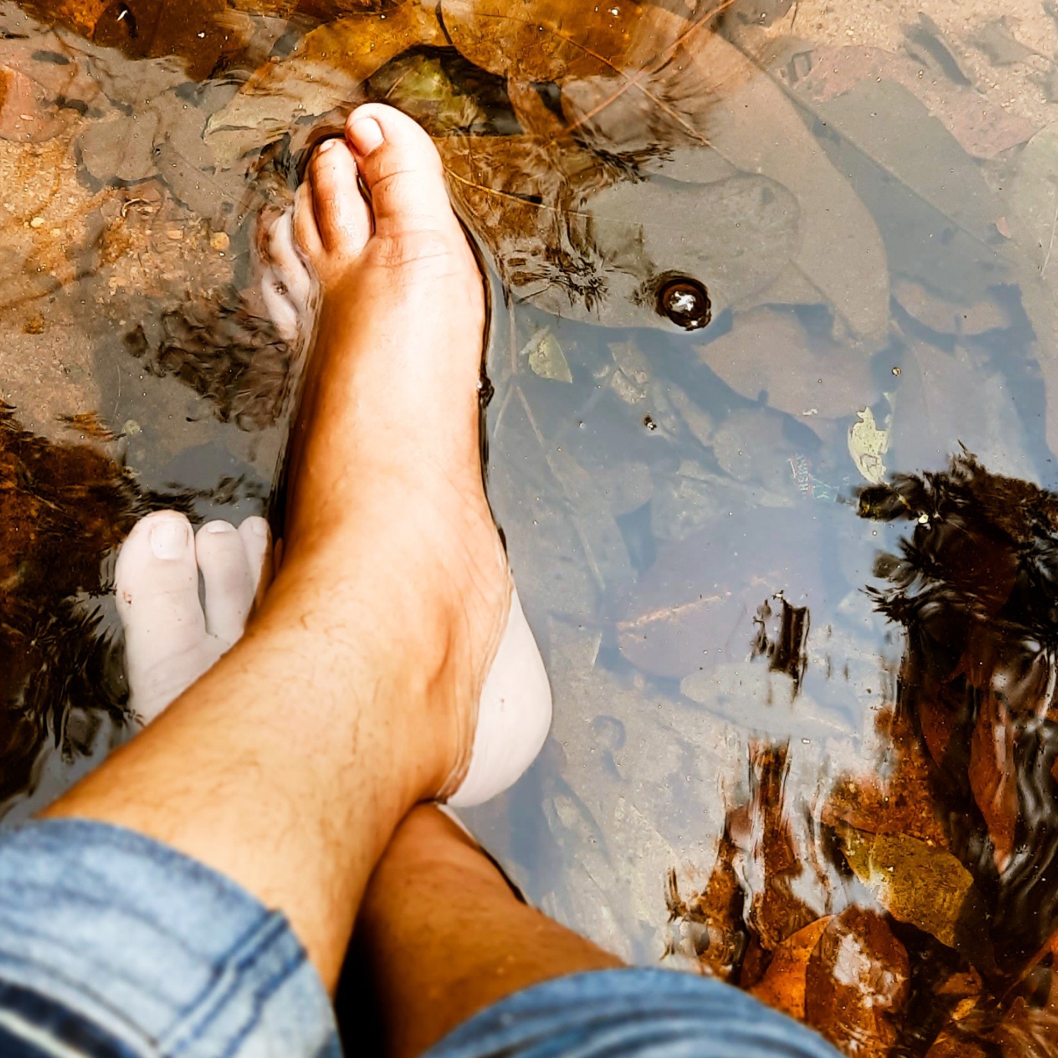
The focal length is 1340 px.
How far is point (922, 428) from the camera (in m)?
0.529
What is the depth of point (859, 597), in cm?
52.8
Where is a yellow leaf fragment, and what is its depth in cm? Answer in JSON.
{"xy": [910, 879], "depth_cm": 51.1}
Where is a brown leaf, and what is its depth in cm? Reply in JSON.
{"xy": [679, 107], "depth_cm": 53.4}
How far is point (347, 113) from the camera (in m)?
0.557
